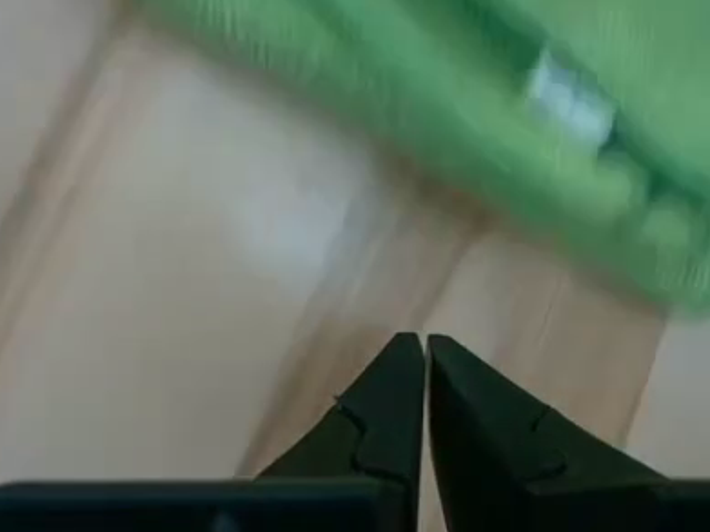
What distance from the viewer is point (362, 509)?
3.5 cm

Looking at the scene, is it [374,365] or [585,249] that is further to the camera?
[585,249]

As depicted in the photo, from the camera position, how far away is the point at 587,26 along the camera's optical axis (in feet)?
0.356

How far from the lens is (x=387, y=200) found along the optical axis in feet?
0.406

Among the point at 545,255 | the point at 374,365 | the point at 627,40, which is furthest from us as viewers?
the point at 545,255

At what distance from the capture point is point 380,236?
0.404 ft

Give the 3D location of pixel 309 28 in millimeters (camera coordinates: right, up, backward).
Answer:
(-8, 41, -101)

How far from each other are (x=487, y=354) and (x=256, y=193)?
61 mm

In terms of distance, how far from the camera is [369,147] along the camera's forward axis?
0.403 feet

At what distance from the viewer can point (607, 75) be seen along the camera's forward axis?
0.110 meters

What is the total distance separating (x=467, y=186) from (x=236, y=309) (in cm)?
5.2

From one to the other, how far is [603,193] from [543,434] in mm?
64

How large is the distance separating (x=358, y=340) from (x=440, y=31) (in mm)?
62

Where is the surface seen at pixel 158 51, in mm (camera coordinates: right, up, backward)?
(-37, 40, -111)

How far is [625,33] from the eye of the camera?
110mm

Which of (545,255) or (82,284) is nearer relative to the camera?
(82,284)

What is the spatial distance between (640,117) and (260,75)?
0.245 ft

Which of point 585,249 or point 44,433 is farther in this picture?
point 585,249

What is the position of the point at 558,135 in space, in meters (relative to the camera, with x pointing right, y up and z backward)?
(0.039, 0.025, -0.111)

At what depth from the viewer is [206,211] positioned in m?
0.113

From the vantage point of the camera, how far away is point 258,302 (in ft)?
0.379

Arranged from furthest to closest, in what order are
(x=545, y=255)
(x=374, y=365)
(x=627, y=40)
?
(x=545, y=255) → (x=627, y=40) → (x=374, y=365)

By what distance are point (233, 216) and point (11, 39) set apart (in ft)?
0.161
